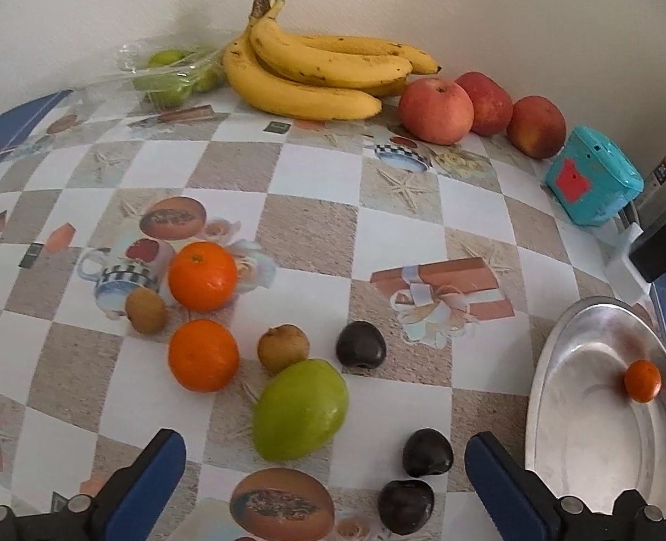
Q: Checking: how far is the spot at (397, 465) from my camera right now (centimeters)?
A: about 15.2 cm
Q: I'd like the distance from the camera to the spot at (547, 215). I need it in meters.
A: about 0.283 m
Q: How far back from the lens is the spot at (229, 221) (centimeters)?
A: about 22.6 cm
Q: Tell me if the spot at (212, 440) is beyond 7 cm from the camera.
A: yes
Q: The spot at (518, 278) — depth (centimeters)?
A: about 23.0 cm
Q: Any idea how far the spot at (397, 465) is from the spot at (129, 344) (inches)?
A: about 6.6 in
